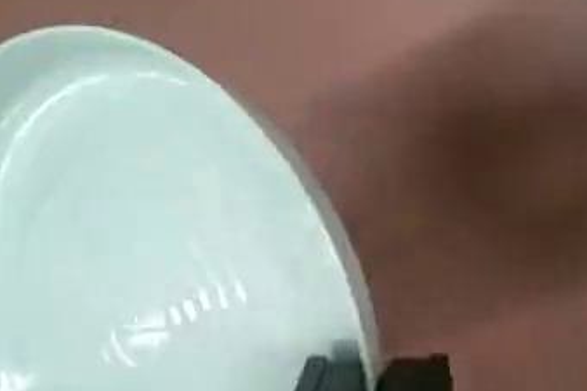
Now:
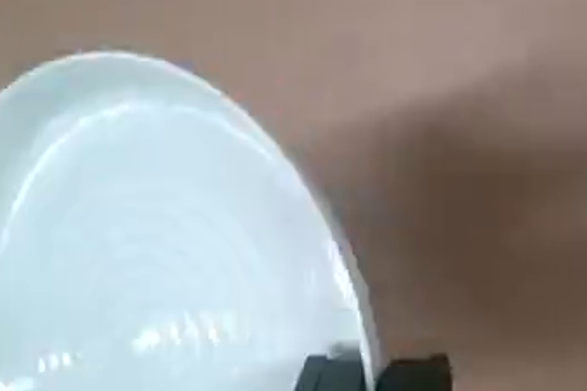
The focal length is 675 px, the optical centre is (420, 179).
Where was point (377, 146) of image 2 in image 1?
out of view
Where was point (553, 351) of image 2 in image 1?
out of view
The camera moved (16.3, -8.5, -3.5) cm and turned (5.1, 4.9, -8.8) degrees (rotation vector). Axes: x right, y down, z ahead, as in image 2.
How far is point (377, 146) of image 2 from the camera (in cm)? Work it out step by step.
Same point in image 1: out of view, so can't triangulate
Estimated depth ≈ 47.9 cm
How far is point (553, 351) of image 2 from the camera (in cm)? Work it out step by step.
Same point in image 1: out of view, so can't triangulate
Estimated depth ≈ 47.4 cm
